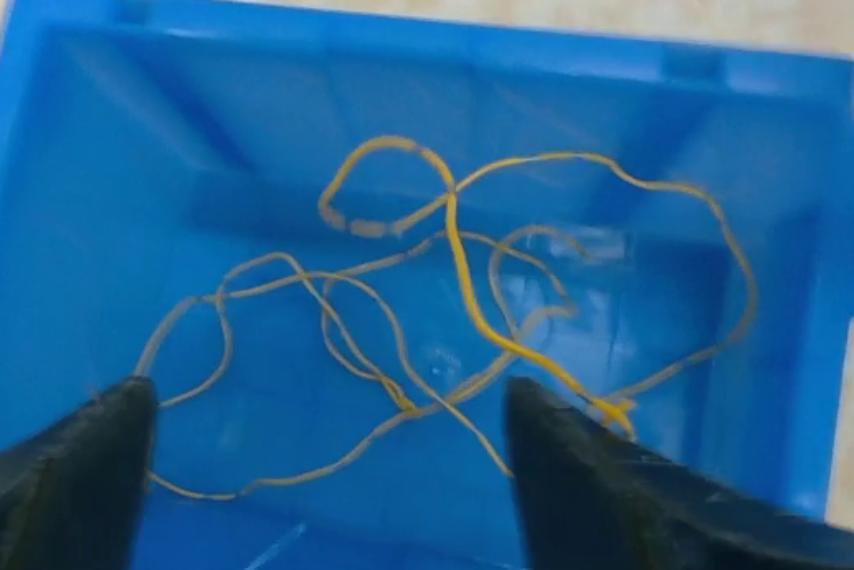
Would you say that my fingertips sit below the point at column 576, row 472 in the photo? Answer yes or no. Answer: No.
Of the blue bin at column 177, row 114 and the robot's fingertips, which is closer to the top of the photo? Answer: The blue bin at column 177, row 114.
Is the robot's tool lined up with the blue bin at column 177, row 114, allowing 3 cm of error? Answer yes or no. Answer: No.
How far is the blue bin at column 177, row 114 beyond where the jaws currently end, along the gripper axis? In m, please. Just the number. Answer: 0.112
